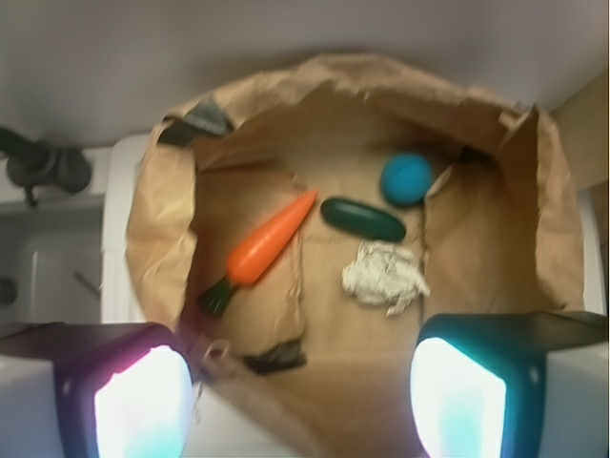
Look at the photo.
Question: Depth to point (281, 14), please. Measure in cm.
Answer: The depth is 17.4 cm.

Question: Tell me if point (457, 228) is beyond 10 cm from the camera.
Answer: Yes.

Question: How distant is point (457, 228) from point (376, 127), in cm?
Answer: 10.9 cm

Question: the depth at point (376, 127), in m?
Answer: Point (376, 127) sits about 0.258 m away.

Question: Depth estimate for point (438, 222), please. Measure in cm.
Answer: It's about 25.8 cm away.

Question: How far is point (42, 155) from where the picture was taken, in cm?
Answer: Approximately 24.9 cm.

